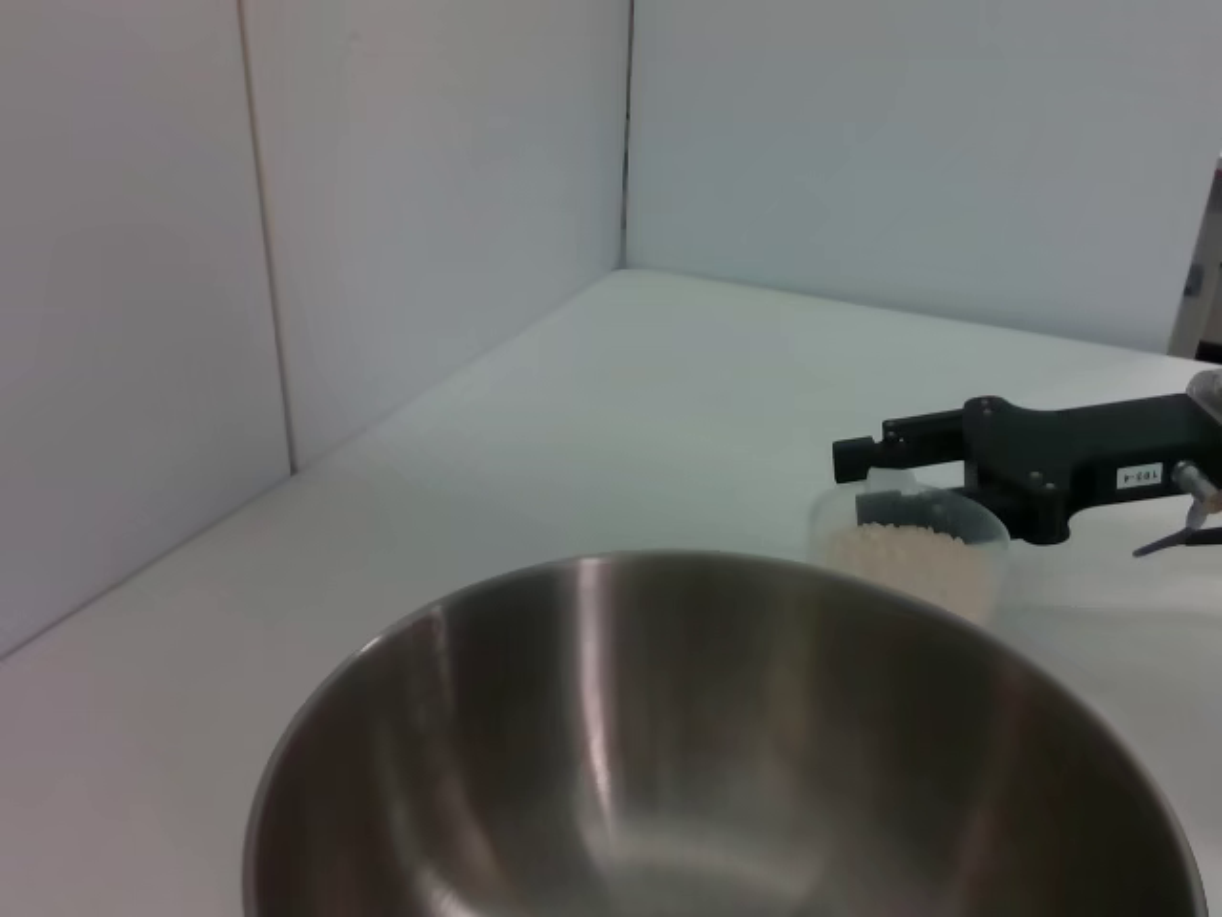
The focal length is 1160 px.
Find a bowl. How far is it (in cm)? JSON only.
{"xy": [726, 767], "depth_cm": 38.4}
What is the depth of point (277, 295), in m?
0.560
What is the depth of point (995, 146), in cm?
77.0
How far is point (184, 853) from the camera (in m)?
0.381
